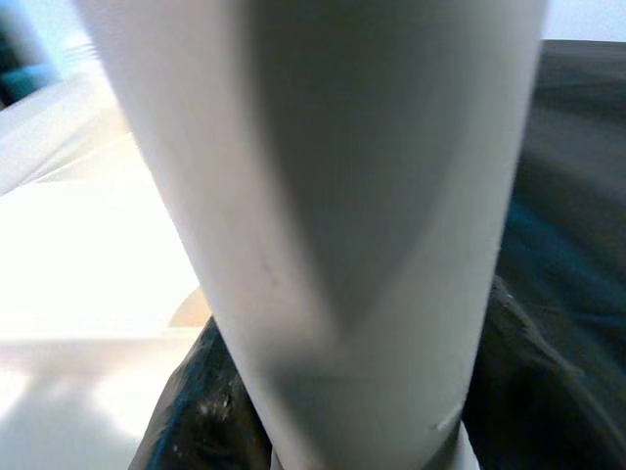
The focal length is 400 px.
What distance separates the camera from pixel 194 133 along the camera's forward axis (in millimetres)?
43

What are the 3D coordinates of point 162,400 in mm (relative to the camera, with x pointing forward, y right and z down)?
(61, -23, 26)

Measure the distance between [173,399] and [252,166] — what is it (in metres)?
0.038

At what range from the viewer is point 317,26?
0.119 ft

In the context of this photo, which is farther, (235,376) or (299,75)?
(235,376)

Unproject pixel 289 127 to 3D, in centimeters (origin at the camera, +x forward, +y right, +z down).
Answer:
(4.1, -0.3, -1.1)

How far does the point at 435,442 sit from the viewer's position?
6.1 cm

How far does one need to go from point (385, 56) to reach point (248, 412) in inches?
2.14

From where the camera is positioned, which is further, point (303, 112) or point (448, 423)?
point (448, 423)

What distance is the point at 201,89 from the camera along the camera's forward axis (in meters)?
0.040

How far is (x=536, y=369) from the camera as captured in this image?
0.187 feet

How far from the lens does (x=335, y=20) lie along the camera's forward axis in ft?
0.119

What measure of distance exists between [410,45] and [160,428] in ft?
0.188

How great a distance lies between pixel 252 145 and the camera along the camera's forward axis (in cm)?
4.2

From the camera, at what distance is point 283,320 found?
5.3 centimetres

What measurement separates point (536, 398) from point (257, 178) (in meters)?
0.050
